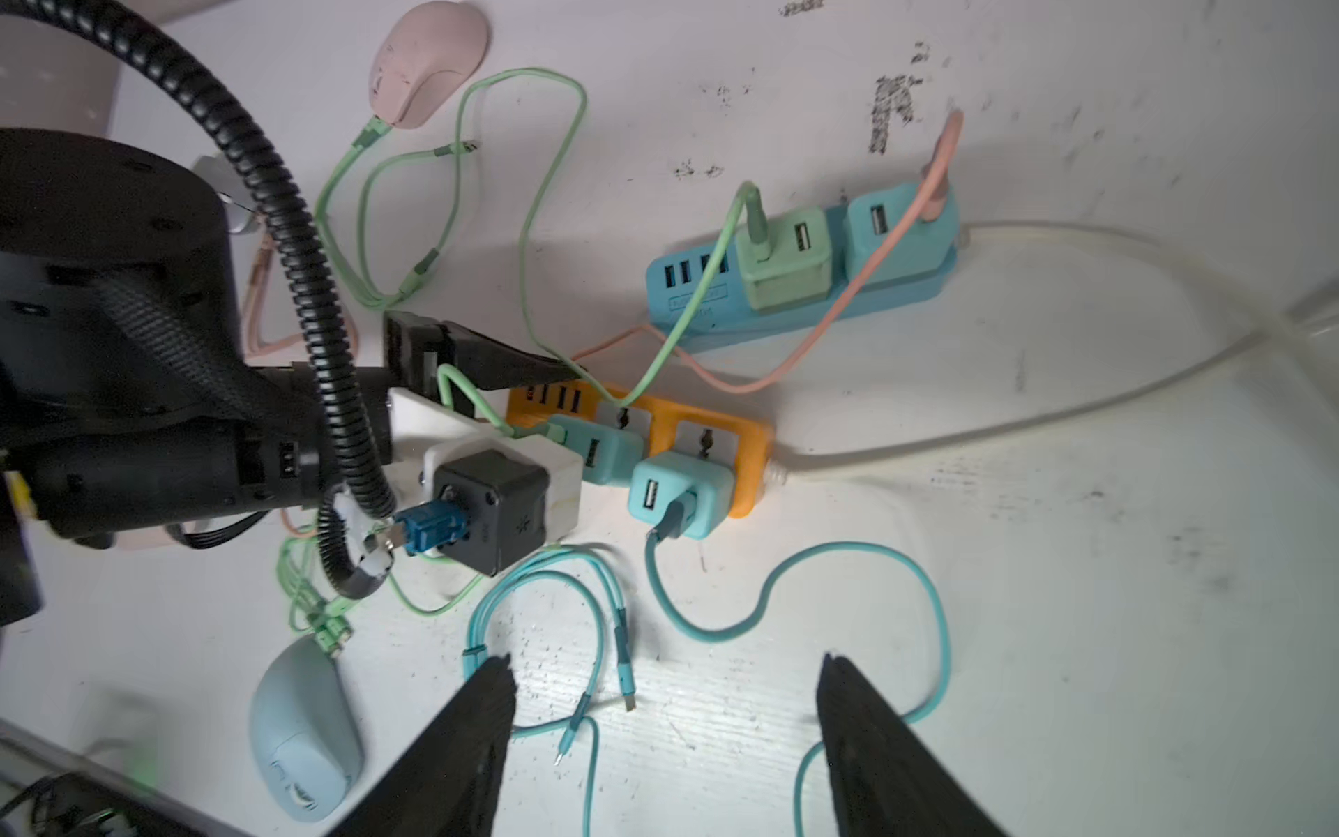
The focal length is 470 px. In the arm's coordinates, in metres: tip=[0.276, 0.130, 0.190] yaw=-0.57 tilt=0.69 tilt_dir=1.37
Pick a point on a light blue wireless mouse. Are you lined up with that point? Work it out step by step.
Light blue wireless mouse: at (304, 734)
Going straight down, the gripper lands at: (762, 567)
Gap right in the picture ≈ -0.300 m
Gap up in the picture ≈ -0.109 m
Picture right, in the arm's axes = (cos(yaw), sin(yaw)) = (cos(-0.57), sin(-0.57)) = (0.842, -0.540)
Picture up, in the arm's axes = (-sin(yaw), cos(yaw)) = (0.540, 0.842)
Move = gap right × picture right + gap up × picture up = -0.300 × (0.842, -0.540) + (-0.109) × (0.540, 0.842) = (-0.311, 0.070) m
New position = tip + move = (0.276, 0.130) + (-0.311, 0.070) = (-0.035, 0.200) m
Length of the move = √((-0.311)² + 0.070²) = 0.319 m
Lined up (within 0.02 m)? 0.319 ≥ 0.02, so no
